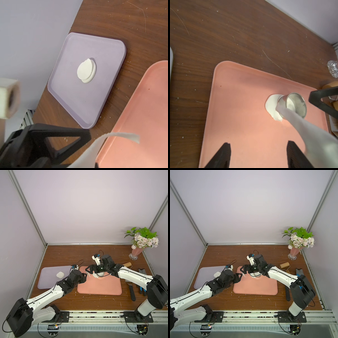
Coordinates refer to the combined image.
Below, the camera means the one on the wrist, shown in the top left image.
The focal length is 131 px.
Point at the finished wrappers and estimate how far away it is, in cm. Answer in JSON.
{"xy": [86, 70], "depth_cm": 38.6}
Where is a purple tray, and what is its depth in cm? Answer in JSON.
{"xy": [73, 98], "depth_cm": 40.6}
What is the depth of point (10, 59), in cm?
49.7
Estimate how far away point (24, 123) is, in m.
0.598
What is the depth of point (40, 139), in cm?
17.2
